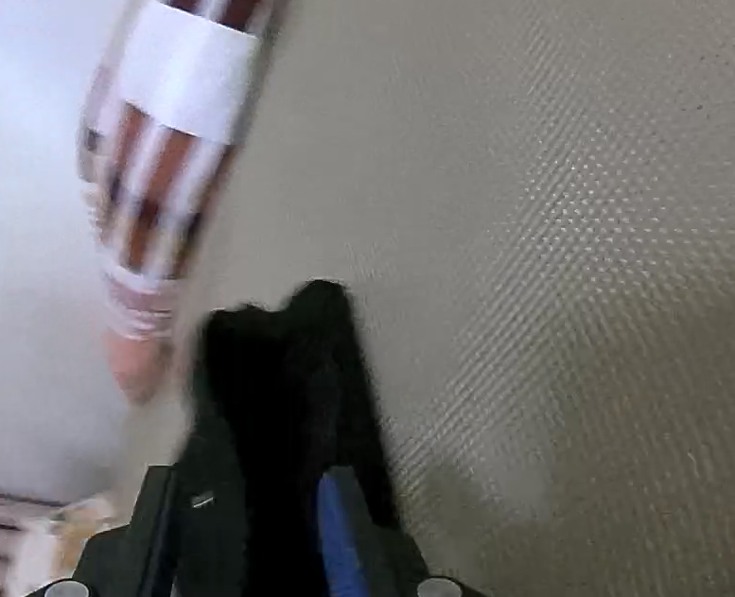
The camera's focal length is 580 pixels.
the spot at pixel x=188, y=56 depth from viewpoint: 47 centimetres
the spot at pixel x=97, y=348 or the spot at pixel x=191, y=241 farther away: the spot at pixel x=97, y=348
real distance the spot at pixel x=191, y=241 to the spot at pixel x=183, y=206: 5 centimetres
sensor-to-spot at pixel x=259, y=81 distance: 48 centimetres
the spot at pixel x=566, y=65 range from camera: 15 centimetres
distance camera to the spot at pixel x=183, y=206: 53 centimetres
distance from camera to the spot at pixel x=390, y=321: 22 centimetres
range the spot at pixel x=188, y=56 to the spot at pixel x=566, y=65: 41 centimetres
